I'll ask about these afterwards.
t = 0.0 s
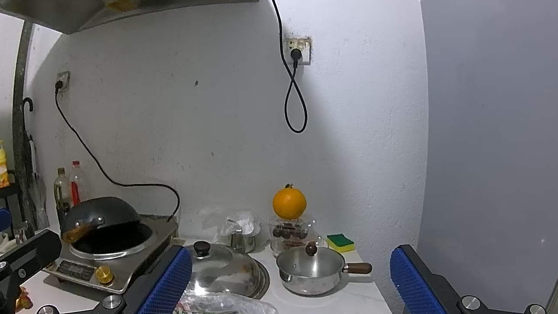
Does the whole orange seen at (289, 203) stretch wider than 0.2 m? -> no
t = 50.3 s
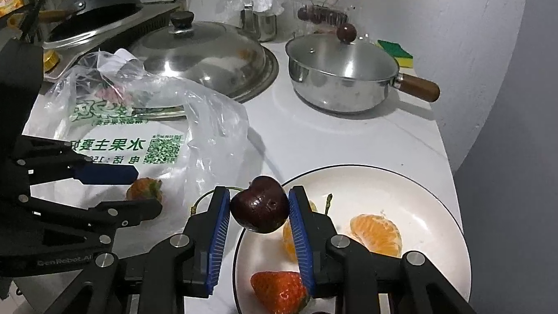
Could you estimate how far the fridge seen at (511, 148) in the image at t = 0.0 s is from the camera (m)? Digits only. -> 0.346
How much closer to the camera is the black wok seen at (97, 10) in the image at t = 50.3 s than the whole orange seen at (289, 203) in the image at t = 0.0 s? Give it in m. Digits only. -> 0.240
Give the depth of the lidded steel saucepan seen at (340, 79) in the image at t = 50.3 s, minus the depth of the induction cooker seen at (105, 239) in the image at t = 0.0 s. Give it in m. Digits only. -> -0.300
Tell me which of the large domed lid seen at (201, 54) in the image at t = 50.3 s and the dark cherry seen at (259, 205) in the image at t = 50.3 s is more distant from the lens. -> large domed lid
